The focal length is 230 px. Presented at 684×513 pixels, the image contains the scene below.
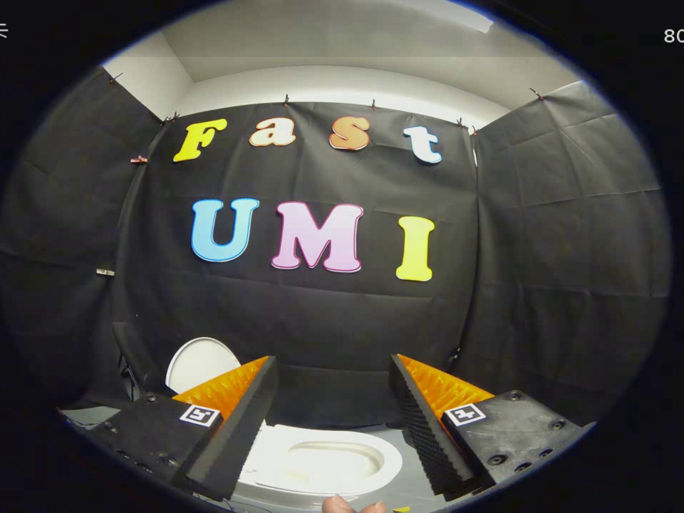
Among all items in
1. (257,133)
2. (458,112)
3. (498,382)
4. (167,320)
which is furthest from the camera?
(458,112)

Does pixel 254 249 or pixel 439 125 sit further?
pixel 439 125

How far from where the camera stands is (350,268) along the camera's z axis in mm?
952

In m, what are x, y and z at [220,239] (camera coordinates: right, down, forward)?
(-0.541, -0.088, 0.921)

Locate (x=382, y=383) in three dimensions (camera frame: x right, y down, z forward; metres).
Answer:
(0.194, 0.690, 0.918)

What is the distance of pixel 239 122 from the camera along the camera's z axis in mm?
983

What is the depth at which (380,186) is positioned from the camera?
1.00m

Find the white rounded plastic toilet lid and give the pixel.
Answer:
(199, 363)

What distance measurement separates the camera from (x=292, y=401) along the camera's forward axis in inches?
34.83

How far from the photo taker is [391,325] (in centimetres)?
94.0

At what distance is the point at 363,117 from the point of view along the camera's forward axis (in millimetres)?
1047

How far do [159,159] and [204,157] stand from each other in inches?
13.73

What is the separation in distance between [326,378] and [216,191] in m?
1.13

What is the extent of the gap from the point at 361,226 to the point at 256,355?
811 mm

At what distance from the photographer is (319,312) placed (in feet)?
3.04

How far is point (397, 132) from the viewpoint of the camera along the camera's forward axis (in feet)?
3.45

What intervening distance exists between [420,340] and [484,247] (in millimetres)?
597

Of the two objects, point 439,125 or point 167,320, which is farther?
point 439,125

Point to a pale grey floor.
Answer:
(392, 434)
